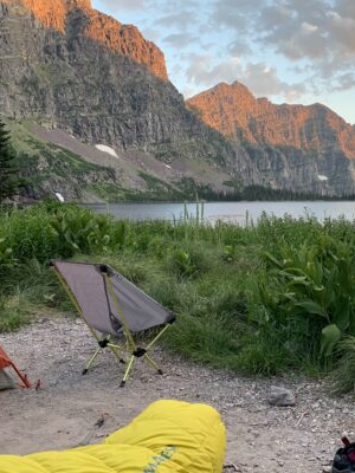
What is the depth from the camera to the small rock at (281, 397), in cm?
432.0
